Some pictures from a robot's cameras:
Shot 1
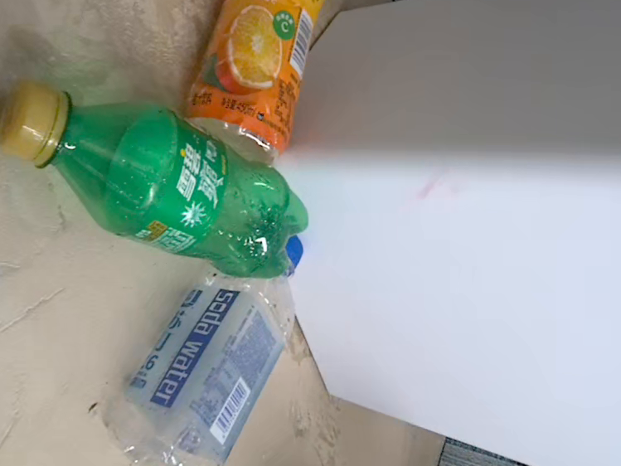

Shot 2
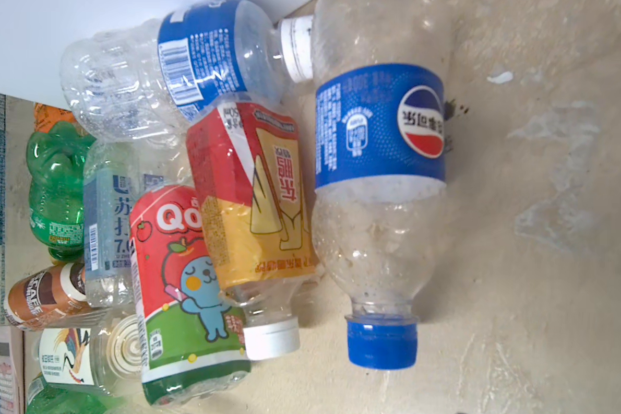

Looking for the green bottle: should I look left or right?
left
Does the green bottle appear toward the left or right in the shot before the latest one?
left
